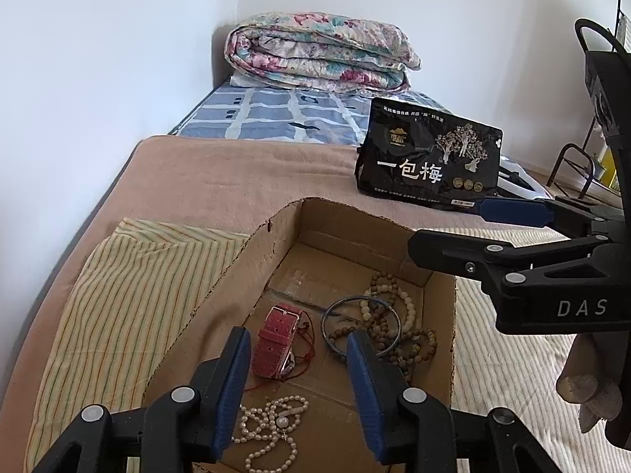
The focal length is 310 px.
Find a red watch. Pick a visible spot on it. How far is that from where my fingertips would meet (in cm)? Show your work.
Where the fingertips would meet: at (296, 339), depth ≈ 13.1 cm
Red watch: at (271, 359), depth ≈ 19.6 cm
Forward = object depth - fingertip depth = 19.6 - 13.1 = 6.5 cm
Right of the fingertips ≈ -1.6 cm
Down from the fingertips ≈ 3.2 cm
Straight-line distance = √(forward² + right² + down²) = √(6.5² + (-1.6)² + 3.2²) = 7.4 cm
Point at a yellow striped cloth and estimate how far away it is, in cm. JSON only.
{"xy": [138, 289], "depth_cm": 27.6}
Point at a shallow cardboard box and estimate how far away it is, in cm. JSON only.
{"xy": [319, 251], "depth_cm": 33.8}
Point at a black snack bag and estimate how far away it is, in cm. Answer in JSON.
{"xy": [419, 154], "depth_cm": 42.5}
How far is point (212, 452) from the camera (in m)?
0.06
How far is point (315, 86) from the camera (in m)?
1.03
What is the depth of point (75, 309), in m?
0.24
